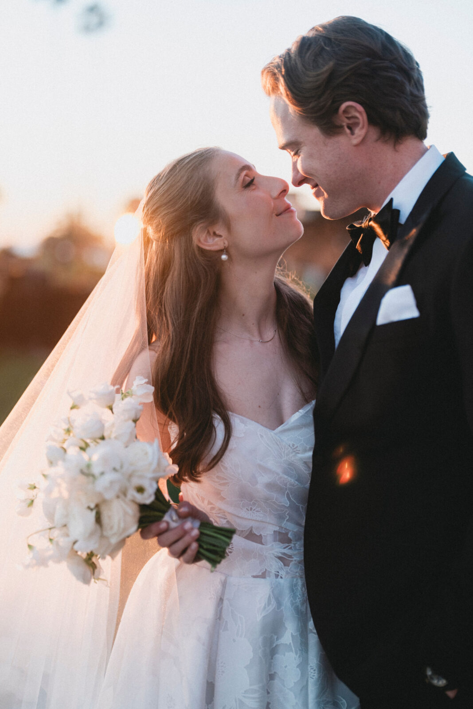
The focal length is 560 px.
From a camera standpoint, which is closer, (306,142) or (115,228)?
(306,142)

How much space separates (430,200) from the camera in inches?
76.9

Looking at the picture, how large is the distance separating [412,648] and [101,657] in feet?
4.13

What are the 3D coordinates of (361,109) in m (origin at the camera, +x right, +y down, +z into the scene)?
(0.50, -0.97, 2.22)

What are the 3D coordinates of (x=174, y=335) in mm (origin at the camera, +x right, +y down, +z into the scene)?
(-306, -95, 2764)

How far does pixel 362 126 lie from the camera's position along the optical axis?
2.24 m

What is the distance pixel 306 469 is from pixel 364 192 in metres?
1.19

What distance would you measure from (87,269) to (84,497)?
19.2 metres

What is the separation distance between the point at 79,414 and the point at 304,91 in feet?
5.11

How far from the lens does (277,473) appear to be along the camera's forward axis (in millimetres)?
2414

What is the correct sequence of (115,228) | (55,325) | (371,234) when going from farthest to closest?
(55,325), (115,228), (371,234)

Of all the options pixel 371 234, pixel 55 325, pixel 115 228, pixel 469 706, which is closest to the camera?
pixel 469 706

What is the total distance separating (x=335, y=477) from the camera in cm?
204

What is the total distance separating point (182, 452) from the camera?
2.42 metres

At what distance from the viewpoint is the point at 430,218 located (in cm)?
193

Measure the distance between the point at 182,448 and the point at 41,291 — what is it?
17075 mm

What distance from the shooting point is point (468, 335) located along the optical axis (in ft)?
5.56

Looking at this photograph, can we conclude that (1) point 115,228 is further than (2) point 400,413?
Yes

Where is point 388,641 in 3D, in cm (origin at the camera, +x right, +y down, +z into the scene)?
(51, 96, 187)

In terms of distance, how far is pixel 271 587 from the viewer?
233 centimetres

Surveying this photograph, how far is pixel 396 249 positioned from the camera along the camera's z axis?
1.96 meters

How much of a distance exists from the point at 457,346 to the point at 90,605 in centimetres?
180
